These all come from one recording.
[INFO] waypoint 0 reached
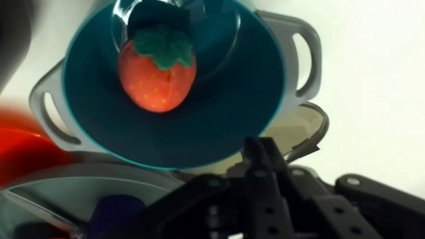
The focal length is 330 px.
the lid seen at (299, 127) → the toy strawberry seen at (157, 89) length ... 6.2 inches
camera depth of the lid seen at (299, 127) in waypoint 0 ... 12.0 inches
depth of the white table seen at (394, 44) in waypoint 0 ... 10.3 inches
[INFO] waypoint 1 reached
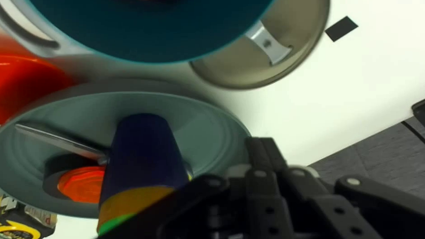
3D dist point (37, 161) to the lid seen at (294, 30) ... 10.9 inches
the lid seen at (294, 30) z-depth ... 10.4 inches
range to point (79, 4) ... 6.3 inches
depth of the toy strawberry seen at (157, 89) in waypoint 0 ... 7.7 inches
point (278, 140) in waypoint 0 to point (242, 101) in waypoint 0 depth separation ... 3.8 inches
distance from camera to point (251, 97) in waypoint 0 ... 8.2 inches
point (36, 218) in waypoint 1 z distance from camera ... 14.9 inches
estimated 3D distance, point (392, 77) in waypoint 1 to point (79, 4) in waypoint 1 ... 11.5 inches
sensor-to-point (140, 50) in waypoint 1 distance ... 6.7 inches
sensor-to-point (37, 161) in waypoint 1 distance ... 13.0 inches
